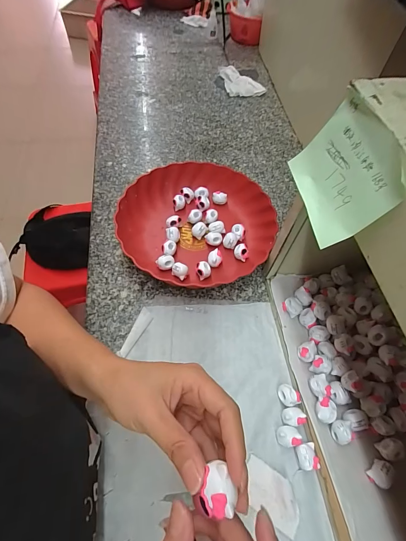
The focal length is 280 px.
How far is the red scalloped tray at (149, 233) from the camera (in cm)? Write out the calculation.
Edges: (115, 224), (278, 224)
Physical span ≈ 26.5 cm
Apparent span = 278 − 115 = 163 px
Distance = focal length × physical span / apparent span = 280 × 26.5 / 163 = 45.5 cm
